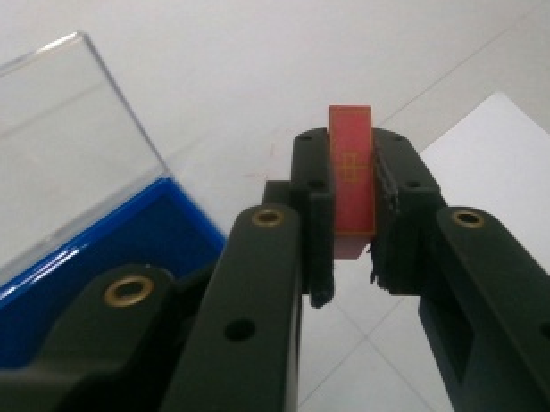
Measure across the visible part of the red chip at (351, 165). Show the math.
Physical span ≈ 4.3 cm
Edges: (349, 105), (355, 256)
Span in the image = sqrt((355 - 349)^2 + (256 - 105)^2) = 151 px
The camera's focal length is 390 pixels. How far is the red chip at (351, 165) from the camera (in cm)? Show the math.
Distance from the camera = focal length * physical span / span in the image = 390 * 4.3 / 151 = 11.1 cm
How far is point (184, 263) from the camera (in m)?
0.200
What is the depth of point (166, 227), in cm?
20.8
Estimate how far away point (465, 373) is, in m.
0.070
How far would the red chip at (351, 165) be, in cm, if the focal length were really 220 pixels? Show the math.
Distance from the camera = focal length * physical span / span in the image = 220 * 4.3 / 151 = 6.3 cm
